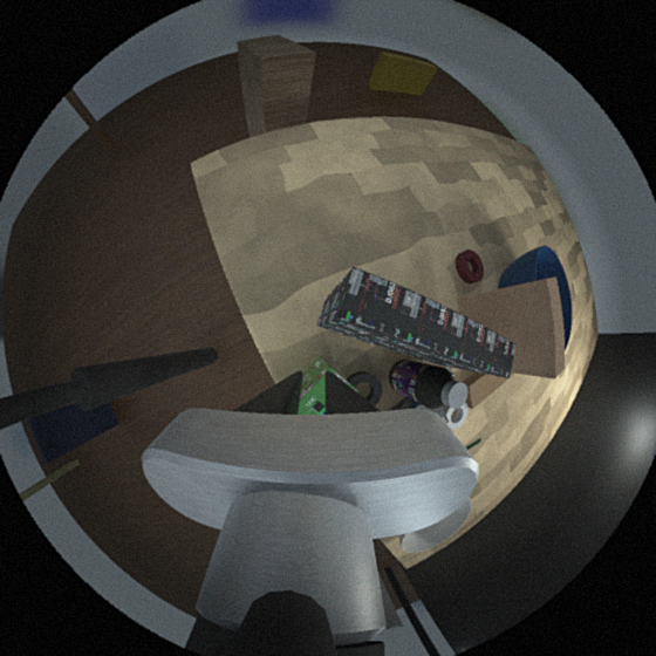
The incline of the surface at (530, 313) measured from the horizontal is 90°.
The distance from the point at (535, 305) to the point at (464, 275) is 169 millimeters.
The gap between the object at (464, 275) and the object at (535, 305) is 23 millimeters.
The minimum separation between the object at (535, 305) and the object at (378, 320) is 59 millimeters.
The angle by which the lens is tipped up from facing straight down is 9°.
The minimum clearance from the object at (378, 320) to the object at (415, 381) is 6 millimeters.
